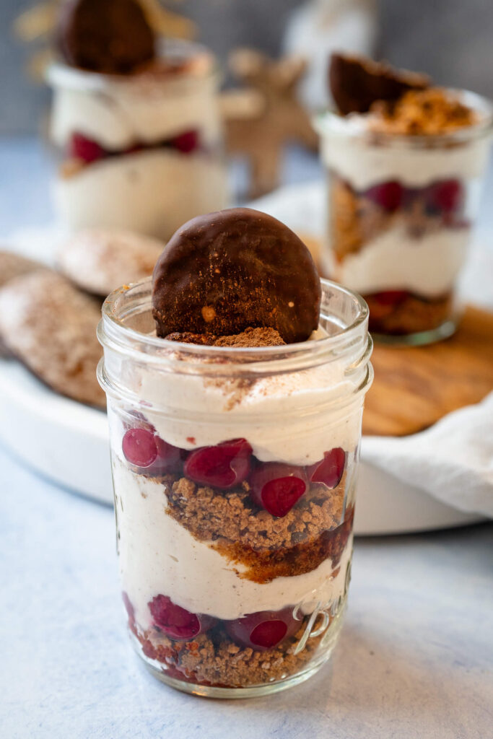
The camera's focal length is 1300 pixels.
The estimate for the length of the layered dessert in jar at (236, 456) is 128 mm.
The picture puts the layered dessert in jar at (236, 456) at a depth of 323 mm.
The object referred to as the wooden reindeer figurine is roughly 86 mm long.
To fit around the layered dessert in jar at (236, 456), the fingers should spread 64 mm.
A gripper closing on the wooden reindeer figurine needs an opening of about 54 mm.
